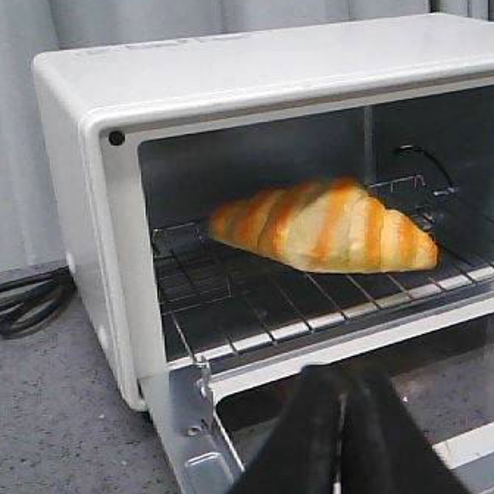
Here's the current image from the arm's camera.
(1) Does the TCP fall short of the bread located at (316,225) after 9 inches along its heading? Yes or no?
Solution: Yes
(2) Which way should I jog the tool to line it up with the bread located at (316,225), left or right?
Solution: It's left for the bread located at (316,225).
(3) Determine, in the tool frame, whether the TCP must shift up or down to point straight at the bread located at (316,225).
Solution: You'd move down.
